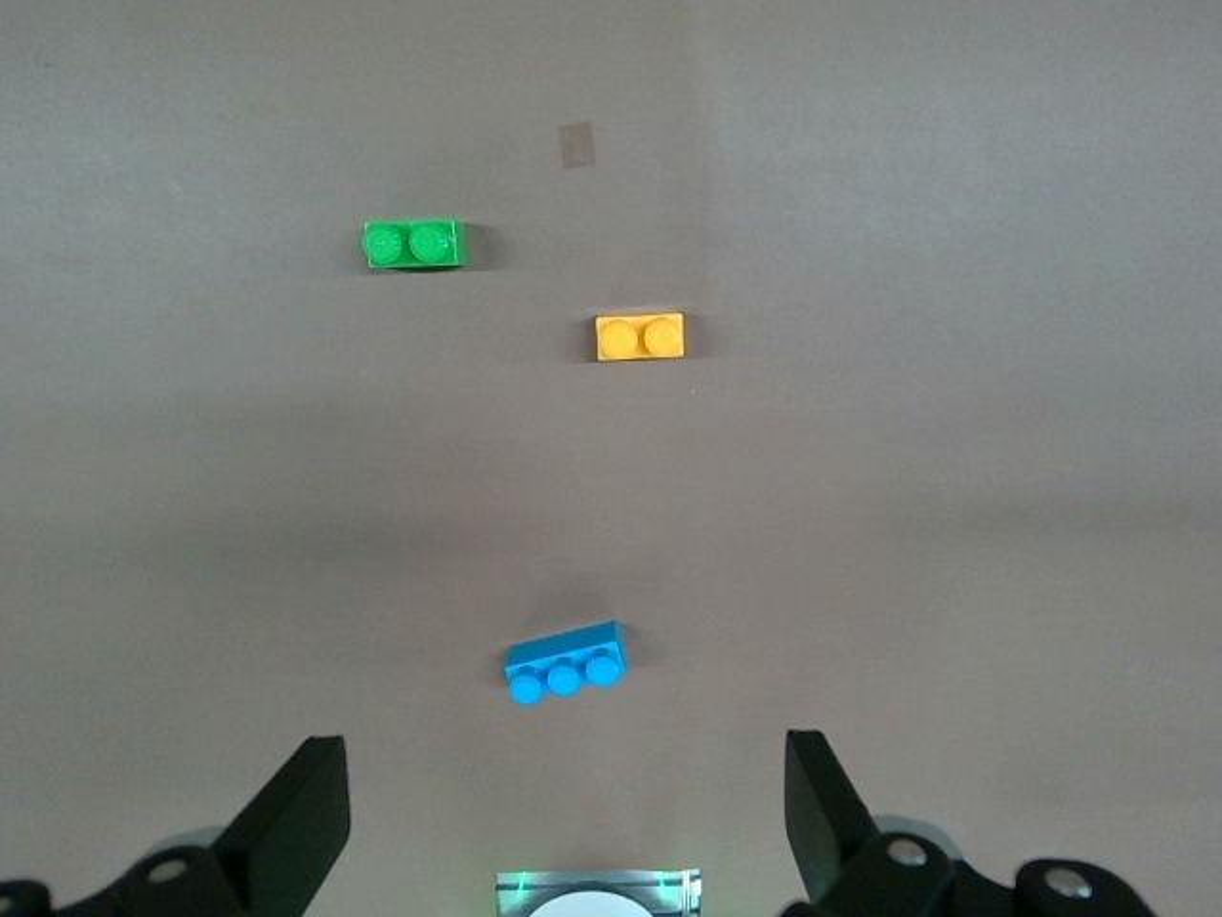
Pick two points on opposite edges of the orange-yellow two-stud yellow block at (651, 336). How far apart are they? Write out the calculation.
Real size ≈ 6.0 cm
Opposite edges: (598, 339), (682, 335)
Apparent size = √((682 - 598)² + (339 - 335)²) = 84 px
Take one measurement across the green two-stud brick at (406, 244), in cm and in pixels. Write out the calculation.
Real size ≈ 6.8 cm
Opposite edges: (363, 244), (464, 244)
Apparent size = 464 - 363 = 101 px
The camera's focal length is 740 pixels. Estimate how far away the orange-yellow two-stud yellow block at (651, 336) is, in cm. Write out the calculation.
Depth = focal length × real size / apparent size = 740 × 6.0 / 84 = 52.9 cm
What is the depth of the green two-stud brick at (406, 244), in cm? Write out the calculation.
Depth = focal length × real size / apparent size = 740 × 6.8 / 101 = 49.8 cm
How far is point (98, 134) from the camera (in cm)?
52.5
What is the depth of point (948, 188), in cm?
54.7
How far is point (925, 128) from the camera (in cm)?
53.6
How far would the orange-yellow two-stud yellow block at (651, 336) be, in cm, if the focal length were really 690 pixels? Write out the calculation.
Depth = focal length × real size / apparent size = 690 × 6.0 / 84 = 49.3 cm
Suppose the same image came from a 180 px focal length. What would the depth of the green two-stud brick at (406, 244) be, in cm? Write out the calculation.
Depth = focal length × real size / apparent size = 180 × 6.8 / 101 = 12.1 cm
